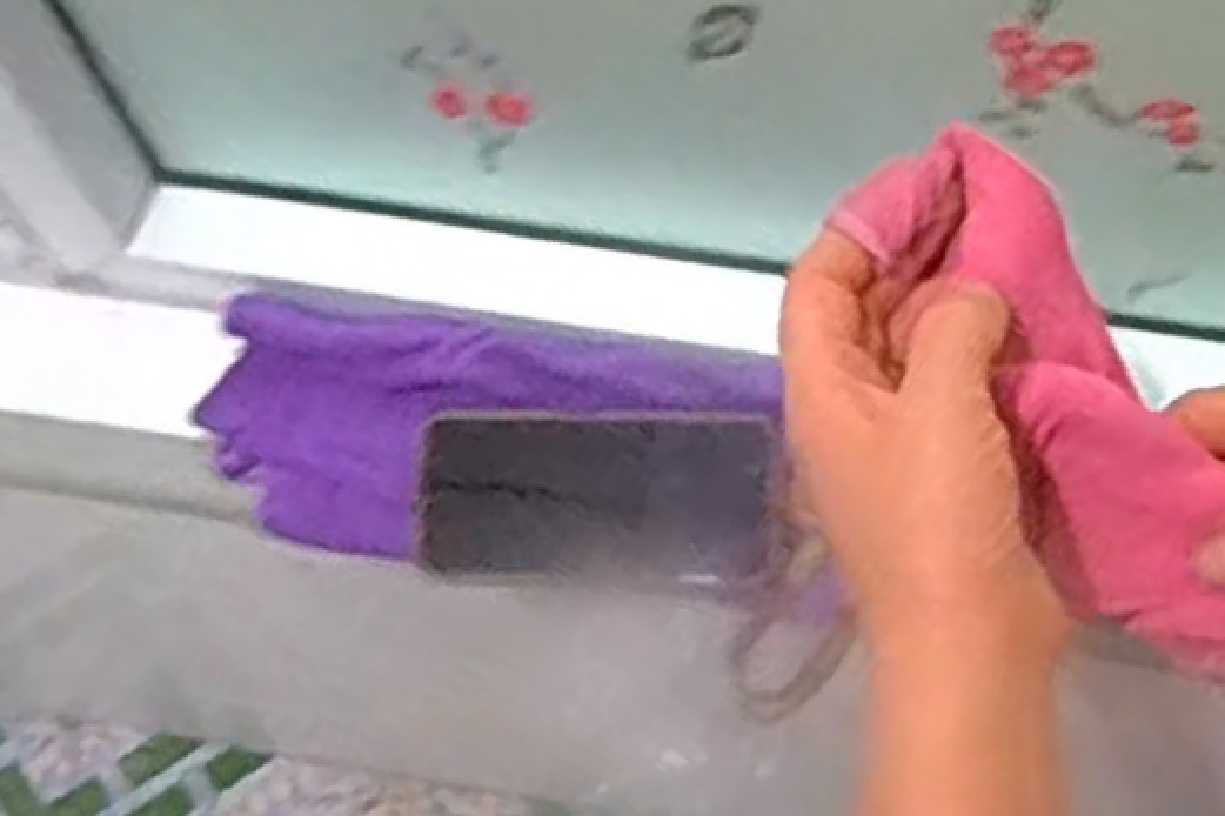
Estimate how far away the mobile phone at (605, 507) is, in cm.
74.1
